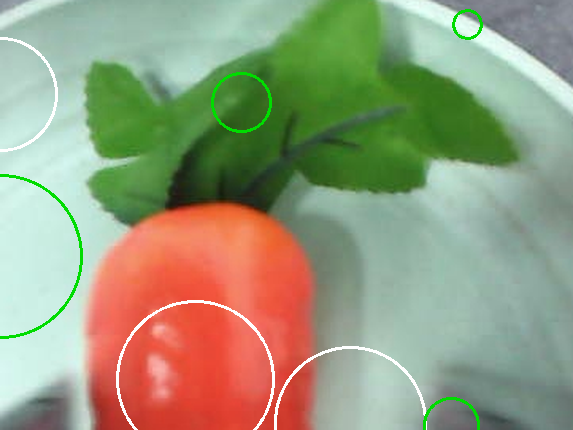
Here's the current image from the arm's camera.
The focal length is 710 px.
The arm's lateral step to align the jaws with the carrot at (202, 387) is 0.3 inches to the left.
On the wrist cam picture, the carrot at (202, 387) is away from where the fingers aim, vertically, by 0.5 inches up.
